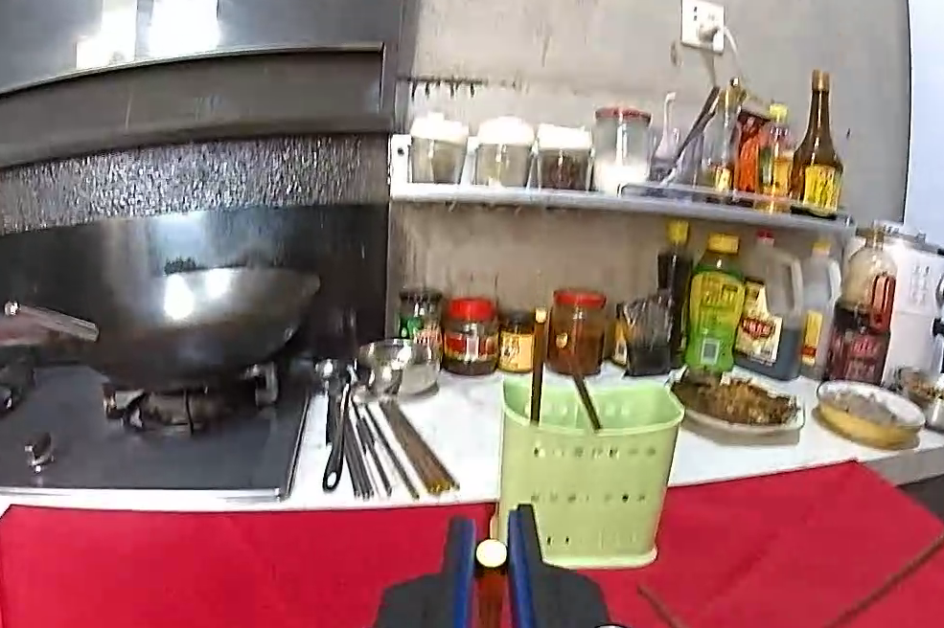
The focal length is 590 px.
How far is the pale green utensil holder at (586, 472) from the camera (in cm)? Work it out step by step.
Real size ≈ 13.4 cm
Edge pixels: (499, 465), (669, 478)
Apparent size = √((669 - 499)² + (478 - 465)²) = 170 px
Depth = focal length · real size / apparent size = 590 · 13.4 / 170 = 46.5 cm
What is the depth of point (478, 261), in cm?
92.1
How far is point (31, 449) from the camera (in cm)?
51.0
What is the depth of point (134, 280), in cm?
81.3
